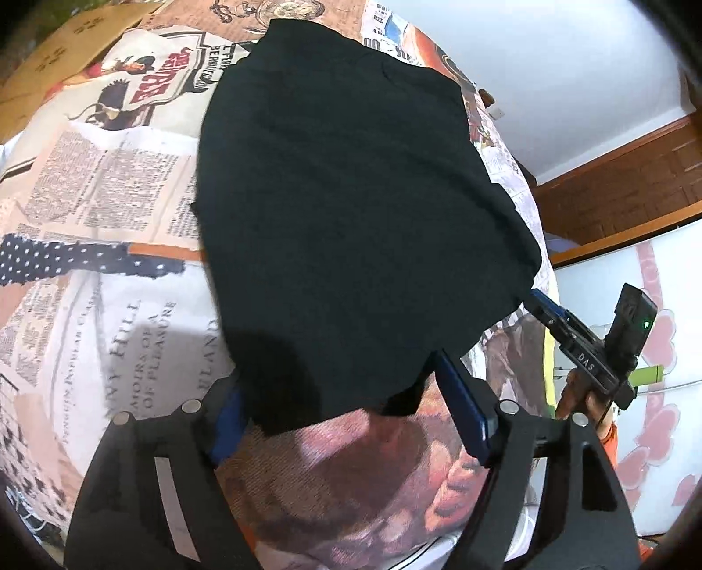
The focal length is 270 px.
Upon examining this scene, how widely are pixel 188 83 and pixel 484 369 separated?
0.384 meters

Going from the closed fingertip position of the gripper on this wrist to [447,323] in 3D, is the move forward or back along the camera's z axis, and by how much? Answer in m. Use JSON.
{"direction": "forward", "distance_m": 0.038}

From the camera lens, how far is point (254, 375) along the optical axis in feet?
0.371

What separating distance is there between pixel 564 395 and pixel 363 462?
0.899 ft

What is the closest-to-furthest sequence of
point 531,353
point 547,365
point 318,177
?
1. point 318,177
2. point 531,353
3. point 547,365

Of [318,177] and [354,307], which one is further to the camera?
[318,177]

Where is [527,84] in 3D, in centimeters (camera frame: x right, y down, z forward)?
(107.0, -121.5, 103.1)

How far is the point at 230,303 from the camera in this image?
4.92 inches

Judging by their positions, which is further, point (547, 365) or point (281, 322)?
point (547, 365)

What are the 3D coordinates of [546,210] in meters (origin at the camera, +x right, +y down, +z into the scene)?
(1.625, -0.616, 1.759)

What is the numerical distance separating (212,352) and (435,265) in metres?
0.149

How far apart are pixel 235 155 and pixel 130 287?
0.107m

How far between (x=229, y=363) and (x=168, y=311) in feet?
0.136

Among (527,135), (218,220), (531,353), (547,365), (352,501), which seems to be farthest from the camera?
(527,135)

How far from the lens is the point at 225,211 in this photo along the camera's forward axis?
0.461 ft

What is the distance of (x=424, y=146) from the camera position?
0.226 meters

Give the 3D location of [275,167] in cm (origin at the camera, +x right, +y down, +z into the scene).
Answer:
(-5.0, -7.7, 16.1)

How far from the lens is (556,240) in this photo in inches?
55.14

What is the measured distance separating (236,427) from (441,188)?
219mm

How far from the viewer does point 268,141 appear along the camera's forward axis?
0.543 ft

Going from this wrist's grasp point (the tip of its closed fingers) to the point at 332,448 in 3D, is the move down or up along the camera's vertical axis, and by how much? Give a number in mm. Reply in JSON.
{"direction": "down", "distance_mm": 41}

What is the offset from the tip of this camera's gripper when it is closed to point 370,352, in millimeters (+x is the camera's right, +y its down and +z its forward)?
(11, 1, 9)

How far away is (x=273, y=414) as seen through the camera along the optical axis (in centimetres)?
10.6

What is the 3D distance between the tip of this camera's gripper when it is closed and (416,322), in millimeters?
50

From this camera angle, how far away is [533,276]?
241 millimetres

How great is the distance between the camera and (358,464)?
0.361 feet
